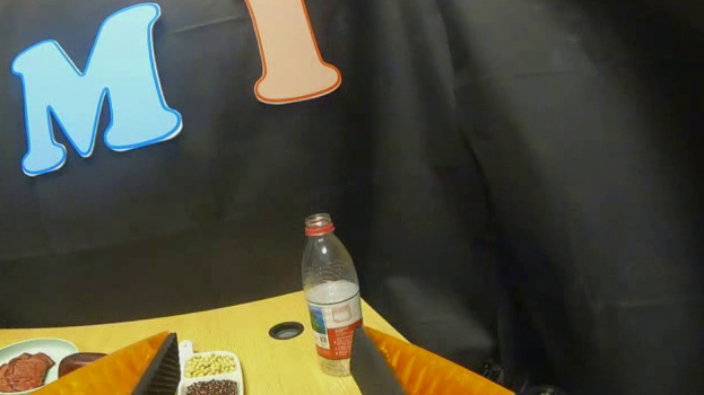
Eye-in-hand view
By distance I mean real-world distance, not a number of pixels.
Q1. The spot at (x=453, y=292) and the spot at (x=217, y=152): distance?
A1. 52.3 cm

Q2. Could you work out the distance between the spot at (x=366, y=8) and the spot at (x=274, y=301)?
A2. 64.2 cm

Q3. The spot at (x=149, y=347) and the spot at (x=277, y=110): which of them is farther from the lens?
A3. The spot at (x=277, y=110)

